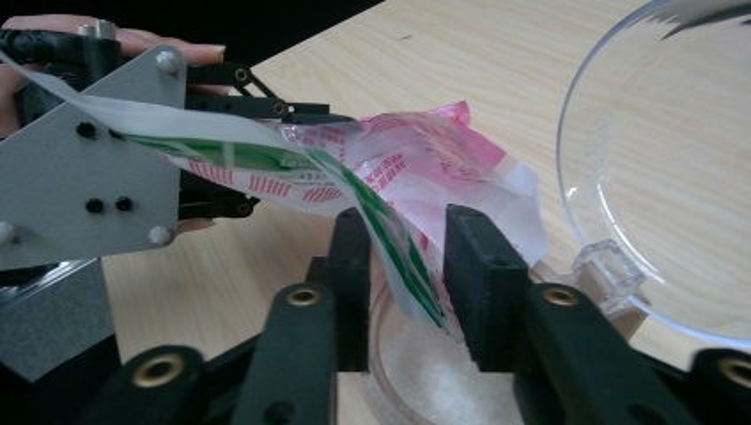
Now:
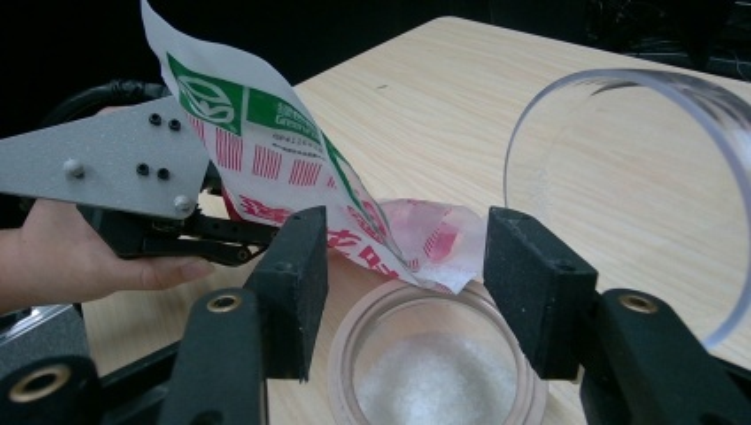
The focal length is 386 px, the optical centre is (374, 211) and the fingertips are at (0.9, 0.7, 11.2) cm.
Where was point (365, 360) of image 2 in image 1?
[388, 325]
